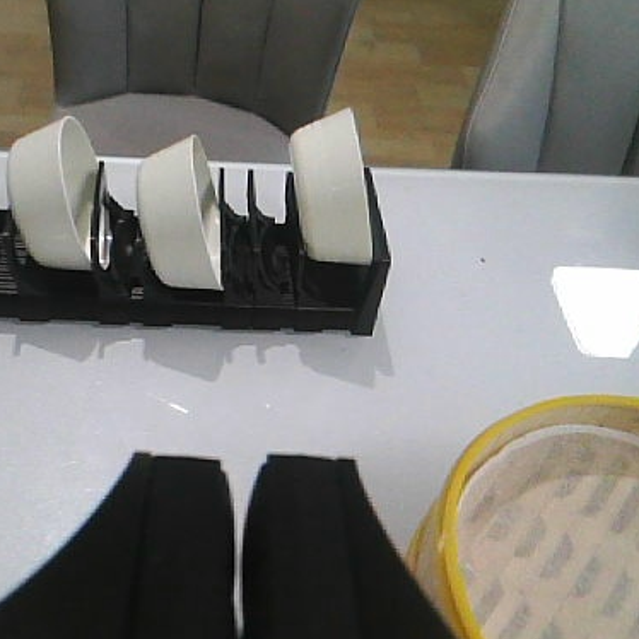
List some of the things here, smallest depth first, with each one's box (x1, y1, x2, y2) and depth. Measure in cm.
white bowl: [137, 135, 222, 290], 59.3 cm
white bowl: [7, 116, 97, 270], 59.6 cm
white bowl: [290, 109, 372, 265], 60.1 cm

